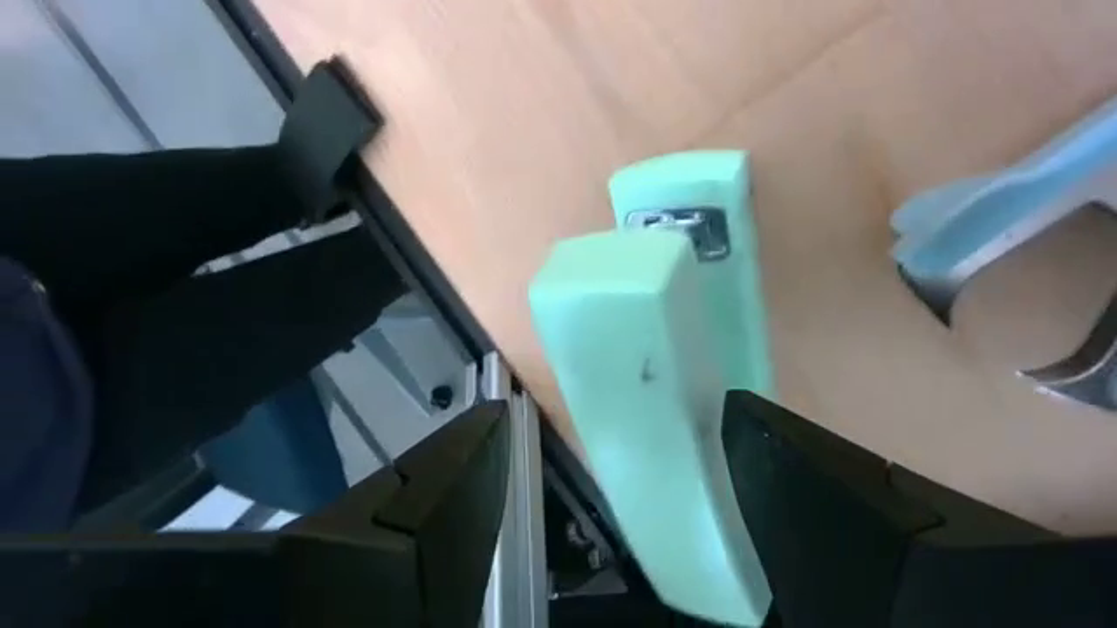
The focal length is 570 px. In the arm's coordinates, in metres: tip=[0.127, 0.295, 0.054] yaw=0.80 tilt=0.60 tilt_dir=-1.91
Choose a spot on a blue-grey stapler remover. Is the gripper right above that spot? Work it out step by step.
Blue-grey stapler remover: pixel (1013, 227)
Going straight down, the gripper lands at: (618, 410)
Error right in the image ≈ 0.051 m
Error up in the image ≈ 0.036 m
Image right, in the arm's axes = (cos(yaw), sin(yaw)) = (cos(0.80), sin(0.80)) = (0.697, 0.717)
Image up, in the arm's axes = (-sin(yaw), cos(yaw)) = (-0.717, 0.697)
Move = error right · image right + error up · image up = 0.051 · (0.697, 0.717) + 0.036 · (-0.717, 0.697) = (0.010, 0.062) m
New position = tip + move = (0.127, 0.295) + (0.010, 0.062) = (0.137, 0.357) m
Distance to move = √(0.010² + 0.062²) = 0.063 m
Lined up (within 0.02 m)? 0.063 ≥ 0.02, so no
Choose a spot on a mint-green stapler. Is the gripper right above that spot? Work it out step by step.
Mint-green stapler: pixel (672, 384)
Going straight down, the gripper lands at: (618, 410)
Error right in the image ≈ 0.009 m
Error up in the image ≈ 0.008 m
Image right, in the arm's axes = (cos(yaw), sin(yaw)) = (cos(0.80), sin(0.80)) = (0.697, 0.717)
Image up, in the arm's axes = (-sin(yaw), cos(yaw)) = (-0.717, 0.697)
Move = error right · image right + error up · image up = 0.009 · (0.697, 0.717) + 0.008 · (-0.717, 0.697) = (0.001, 0.012) m
New position = tip + move = (0.127, 0.295) + (0.001, 0.012) = (0.128, 0.307) m
Distance to move = √(0.001² + 0.012²) = 0.012 m
Lined up (within 0.02 m)? 0.012 < 0.02, so yes
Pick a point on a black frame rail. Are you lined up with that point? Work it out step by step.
Black frame rail: pixel (273, 63)
Going straight down, the gripper lands at: (618, 410)
Error right in the image ≈ -0.157 m
Error up in the image ≈ 0.041 m
Image right, in the arm's axes = (cos(yaw), sin(yaw)) = (cos(0.80), sin(0.80)) = (0.697, 0.717)
Image up, in the arm's axes = (-sin(yaw), cos(yaw)) = (-0.717, 0.697)
Move = error right · image right + error up · image up = -0.157 · (0.697, 0.717) + 0.041 · (-0.717, 0.697) = (-0.139, -0.084) m
New position = tip + move = (0.127, 0.295) + (-0.139, -0.084) = (-0.012, 0.211) m
Distance to move = √((-0.139)² + (-0.084)²) = 0.162 m
Lined up (within 0.02 m)? 0.162 ≥ 0.02, so no
